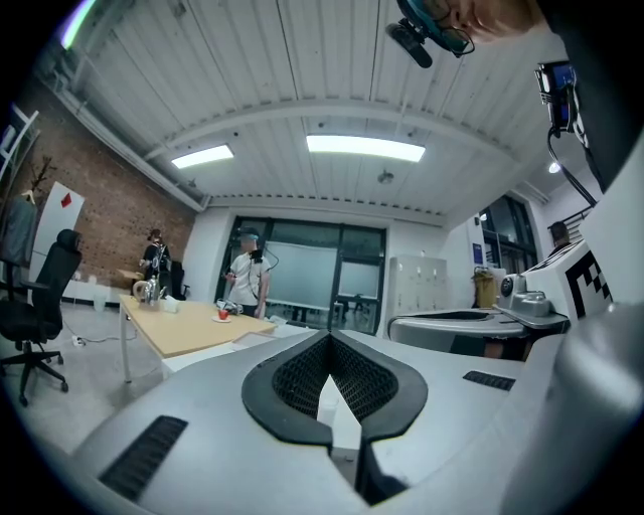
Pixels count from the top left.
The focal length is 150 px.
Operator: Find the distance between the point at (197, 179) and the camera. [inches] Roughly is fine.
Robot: 96 in
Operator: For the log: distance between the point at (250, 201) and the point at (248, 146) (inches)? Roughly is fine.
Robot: 57 in
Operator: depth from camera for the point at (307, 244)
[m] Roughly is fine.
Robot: 3.18 m
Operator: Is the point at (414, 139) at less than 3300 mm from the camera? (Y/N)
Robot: Y
